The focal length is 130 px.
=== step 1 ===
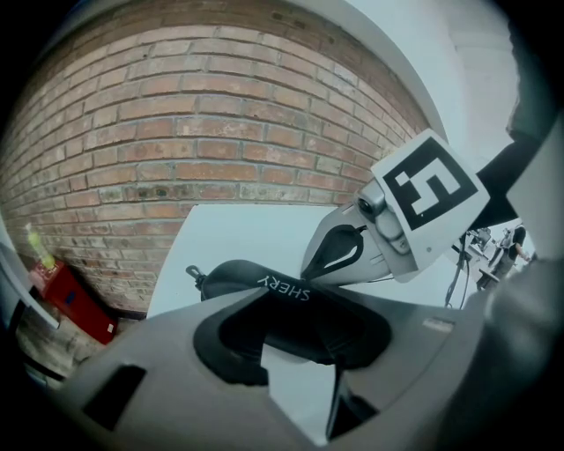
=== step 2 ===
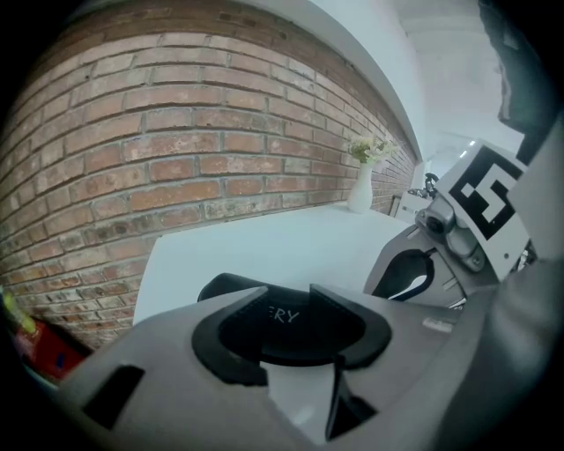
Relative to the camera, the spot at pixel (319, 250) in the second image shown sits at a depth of 27.7 cm.
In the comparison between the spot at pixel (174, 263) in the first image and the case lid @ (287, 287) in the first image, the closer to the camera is the case lid @ (287, 287) in the first image.
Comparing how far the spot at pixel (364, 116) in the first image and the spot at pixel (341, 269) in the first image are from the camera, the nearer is the spot at pixel (341, 269) in the first image.
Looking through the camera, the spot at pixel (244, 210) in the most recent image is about 38.6 cm away.
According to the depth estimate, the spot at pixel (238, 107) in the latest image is 26.4 cm from the camera.
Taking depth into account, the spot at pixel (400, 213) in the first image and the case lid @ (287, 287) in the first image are 10.8 cm apart.
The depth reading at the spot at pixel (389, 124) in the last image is 73.7 cm.
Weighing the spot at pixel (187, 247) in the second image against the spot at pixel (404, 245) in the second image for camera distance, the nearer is the spot at pixel (404, 245) in the second image.
